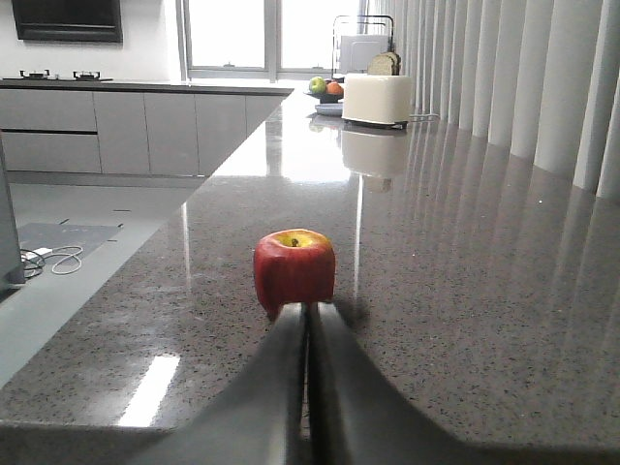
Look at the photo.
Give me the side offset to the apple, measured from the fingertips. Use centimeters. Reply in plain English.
For the fingers to line up with the apple, the hand should shift 1.0 centimeters left.
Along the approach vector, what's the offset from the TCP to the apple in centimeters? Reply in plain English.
Projected onto the approach axis, the distance from the fingertips to the apple comes to 23.7 centimeters.
